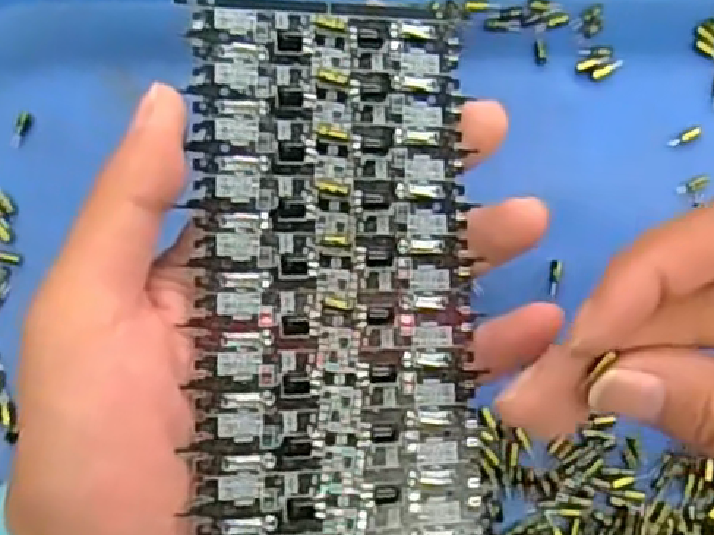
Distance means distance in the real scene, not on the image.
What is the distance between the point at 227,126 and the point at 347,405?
0.271 ft

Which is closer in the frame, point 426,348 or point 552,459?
point 426,348

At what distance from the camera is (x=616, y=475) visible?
0.336 metres

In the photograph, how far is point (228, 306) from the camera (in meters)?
0.255

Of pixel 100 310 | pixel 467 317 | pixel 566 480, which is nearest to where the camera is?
pixel 100 310

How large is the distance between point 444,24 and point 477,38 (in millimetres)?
74

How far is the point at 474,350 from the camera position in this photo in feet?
0.855

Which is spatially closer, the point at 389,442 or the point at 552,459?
the point at 389,442

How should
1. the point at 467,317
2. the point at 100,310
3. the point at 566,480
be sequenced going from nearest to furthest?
the point at 100,310 < the point at 467,317 < the point at 566,480

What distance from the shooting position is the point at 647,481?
335 mm

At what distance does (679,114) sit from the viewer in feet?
1.120

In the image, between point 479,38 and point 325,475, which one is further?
point 479,38

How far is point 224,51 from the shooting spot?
266 mm

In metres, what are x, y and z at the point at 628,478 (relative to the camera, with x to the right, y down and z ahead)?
(0.099, 0.078, 0.336)

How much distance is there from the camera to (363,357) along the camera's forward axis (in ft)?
0.845

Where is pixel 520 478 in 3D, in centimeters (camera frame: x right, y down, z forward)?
(5.9, 7.7, 33.8)

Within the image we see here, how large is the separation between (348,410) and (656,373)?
0.084 m

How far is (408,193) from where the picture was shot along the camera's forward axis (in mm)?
267

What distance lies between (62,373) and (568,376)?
4.80 inches

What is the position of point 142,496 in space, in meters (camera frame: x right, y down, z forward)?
(-0.053, 0.057, 0.242)

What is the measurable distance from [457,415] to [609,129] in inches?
5.68

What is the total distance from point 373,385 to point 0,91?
0.648 feet

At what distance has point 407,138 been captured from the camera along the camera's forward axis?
27.0 centimetres
